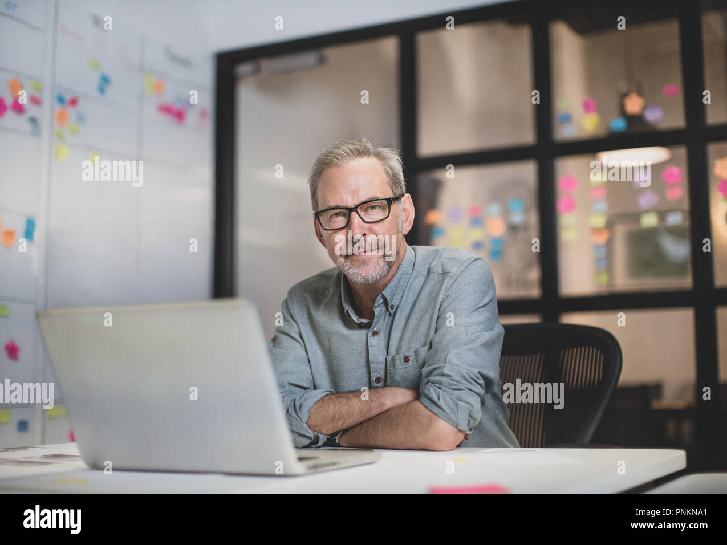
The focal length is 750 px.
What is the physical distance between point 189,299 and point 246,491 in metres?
3.18

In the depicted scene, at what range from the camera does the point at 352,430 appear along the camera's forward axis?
1.47 metres

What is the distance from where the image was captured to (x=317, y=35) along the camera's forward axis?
406 cm

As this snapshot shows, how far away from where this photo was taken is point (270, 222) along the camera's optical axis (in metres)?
4.19

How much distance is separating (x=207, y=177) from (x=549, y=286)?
200cm

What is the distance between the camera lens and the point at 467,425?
139cm

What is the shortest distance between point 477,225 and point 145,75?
1837 mm

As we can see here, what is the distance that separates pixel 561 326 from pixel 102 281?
7.87ft

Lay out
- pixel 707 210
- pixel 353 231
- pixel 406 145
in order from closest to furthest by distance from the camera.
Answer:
1. pixel 353 231
2. pixel 707 210
3. pixel 406 145

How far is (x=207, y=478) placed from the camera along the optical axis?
93cm

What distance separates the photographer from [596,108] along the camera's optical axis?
3.47 meters

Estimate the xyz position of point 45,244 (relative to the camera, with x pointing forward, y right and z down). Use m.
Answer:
(3.21, -1.37, -0.12)

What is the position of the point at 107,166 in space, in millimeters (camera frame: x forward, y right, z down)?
(3536, -1213, -504)

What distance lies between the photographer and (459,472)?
0.95 metres

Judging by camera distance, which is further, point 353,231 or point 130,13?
point 130,13

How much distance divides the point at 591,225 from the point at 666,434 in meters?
0.99

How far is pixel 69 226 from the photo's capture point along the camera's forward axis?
333 cm

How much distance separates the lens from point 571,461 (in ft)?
3.51

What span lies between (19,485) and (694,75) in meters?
3.17

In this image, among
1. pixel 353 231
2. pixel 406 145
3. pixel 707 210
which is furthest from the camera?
pixel 406 145

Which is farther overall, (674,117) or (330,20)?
(330,20)

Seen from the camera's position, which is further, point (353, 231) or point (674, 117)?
point (674, 117)

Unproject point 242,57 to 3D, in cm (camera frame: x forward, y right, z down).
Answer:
(427, -70, -123)
